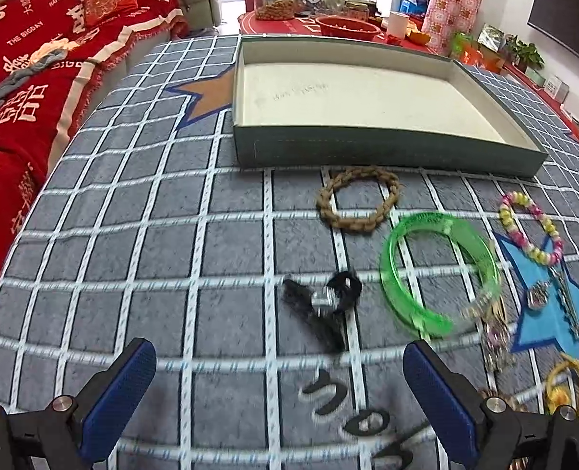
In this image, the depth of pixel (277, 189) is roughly 0.190 m.
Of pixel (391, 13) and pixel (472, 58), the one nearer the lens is pixel (391, 13).
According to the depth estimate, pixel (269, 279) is 0.152 m from the camera.
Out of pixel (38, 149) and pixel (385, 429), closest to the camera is pixel (385, 429).
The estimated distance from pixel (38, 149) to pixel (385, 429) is 0.927 m.
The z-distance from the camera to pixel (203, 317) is 0.138 m.
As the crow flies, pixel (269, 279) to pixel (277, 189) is 0.065 m.
